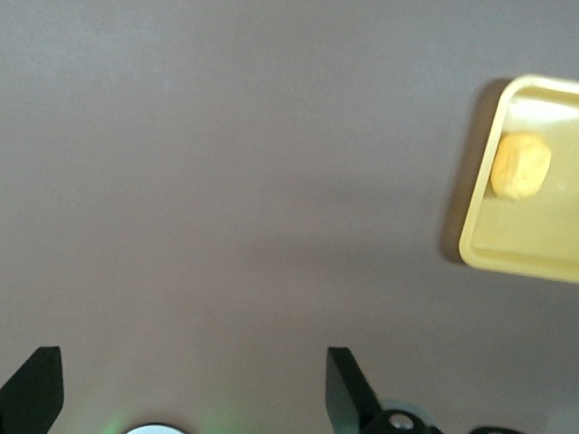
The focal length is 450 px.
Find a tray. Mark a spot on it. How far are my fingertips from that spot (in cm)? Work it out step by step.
Where the fingertips would meet: pixel (195, 376), depth ≈ 16.4 cm
Tray: pixel (498, 251), depth ≈ 64.1 cm
Ahead = object depth - fingertip depth = 64.1 - 16.4 = 47.7 cm
Right of the fingertips ≈ 40.6 cm
Down from the fingertips ≈ 0.2 cm
Total distance = √(ahead² + right² + down²) = √(47.7² + 40.6² + 0.2²) = 62.6 cm
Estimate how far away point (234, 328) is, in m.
0.673
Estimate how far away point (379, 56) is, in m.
0.585
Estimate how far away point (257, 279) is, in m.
0.655
